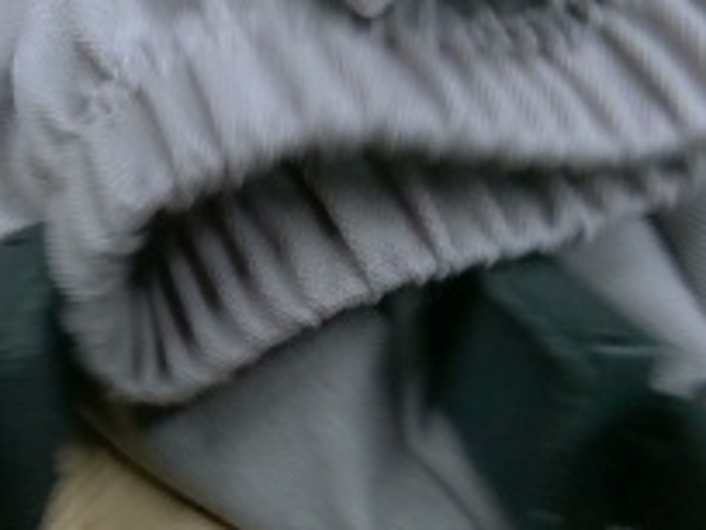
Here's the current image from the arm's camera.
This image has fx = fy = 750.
So how far is point [496, 53] from point [192, 178]?
Options: 0.038 m | 0.026 m
=> 0.038 m
Quick sanity check: point [545, 299] more than 0.2 m out from the camera?
Options: Yes | No
=> No
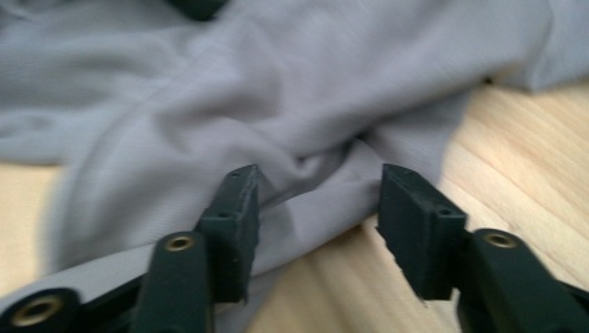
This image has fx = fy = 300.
So how far is point [179, 167] from point [321, 151]?
Options: 0.110 m | 0.061 m
=> 0.061 m
Quick sanity check: point [571, 154] more than 0.3 m out from the camera?
Options: No | Yes
=> No
